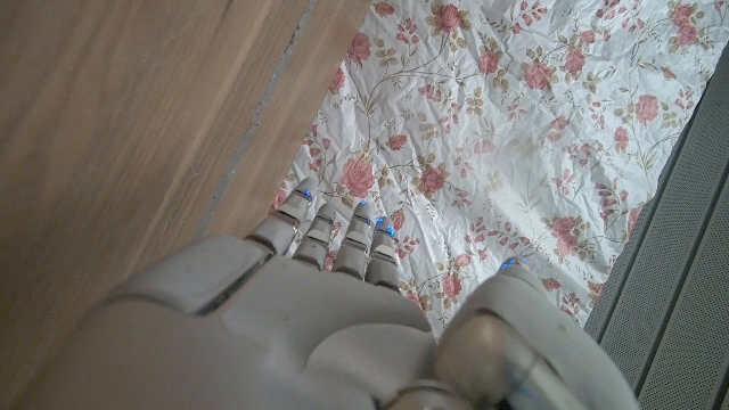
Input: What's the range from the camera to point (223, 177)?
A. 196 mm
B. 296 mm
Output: B
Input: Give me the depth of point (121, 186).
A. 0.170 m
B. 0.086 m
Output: A
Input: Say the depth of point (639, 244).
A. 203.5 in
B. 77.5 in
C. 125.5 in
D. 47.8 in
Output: D
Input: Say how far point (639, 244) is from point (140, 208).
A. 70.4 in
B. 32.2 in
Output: A
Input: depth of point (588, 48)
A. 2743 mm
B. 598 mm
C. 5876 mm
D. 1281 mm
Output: B
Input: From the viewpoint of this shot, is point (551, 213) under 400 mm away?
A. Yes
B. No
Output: B
